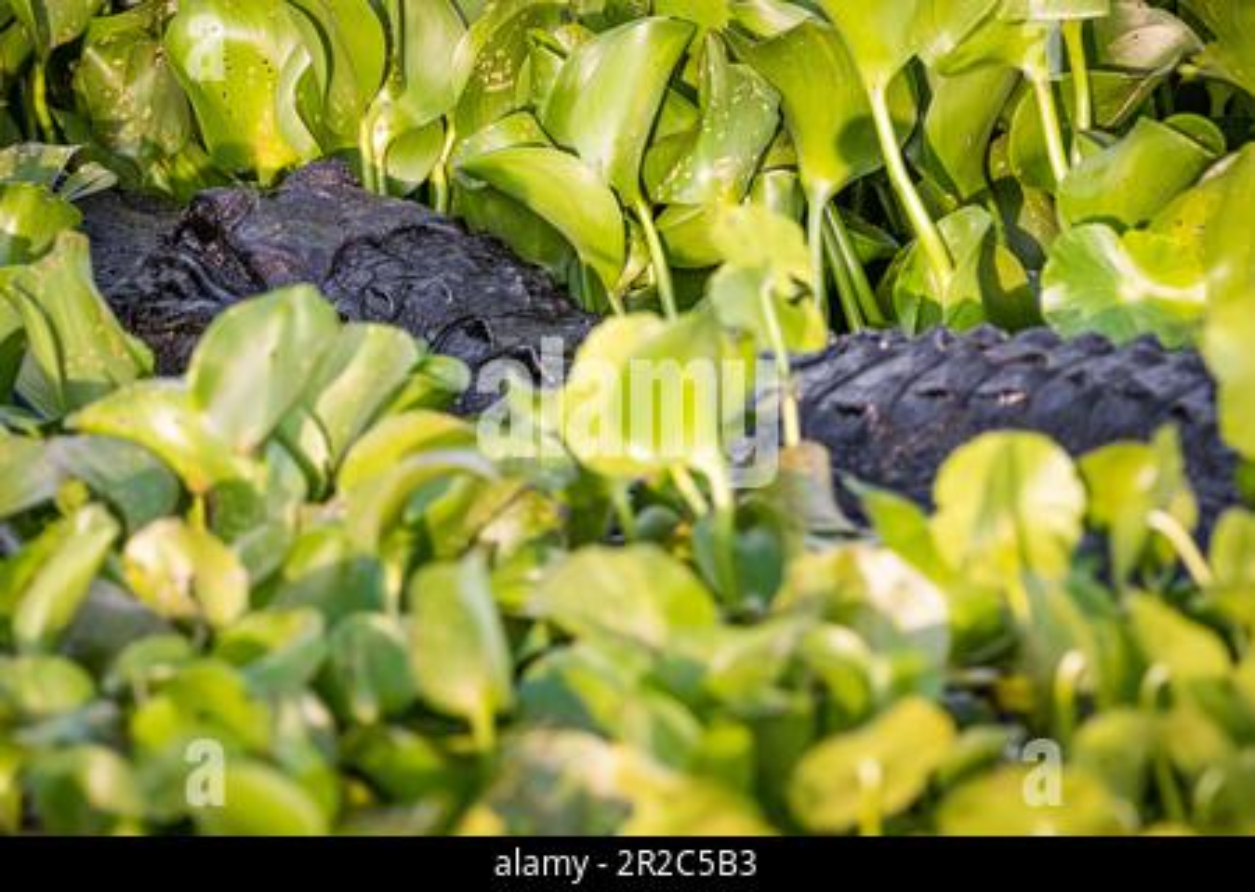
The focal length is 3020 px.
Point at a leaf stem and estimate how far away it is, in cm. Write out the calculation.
Pixel: (910, 190)
Edge pixels: (871, 90), (946, 280)
Size in pixels = √((946 - 871)² + (280 - 90)²) = 204 px
Actual size ≈ 16.4 cm
Distance = focal length · actual size / size in pixels = 3020 · 16.4 / 204 = 242.8 cm
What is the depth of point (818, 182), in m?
2.469
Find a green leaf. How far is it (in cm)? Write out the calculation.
Pixel: (1024, 818)
Edge pixels: (941, 806), (1128, 809)
Size in pixels = √((1128 - 941)² + (809 - 806)²) = 187 px
Actual size ≈ 10.3 cm
Distance = focal length · actual size / size in pixels = 3020 · 10.3 / 187 = 166.3 cm
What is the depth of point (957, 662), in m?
1.758
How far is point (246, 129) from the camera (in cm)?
271.8
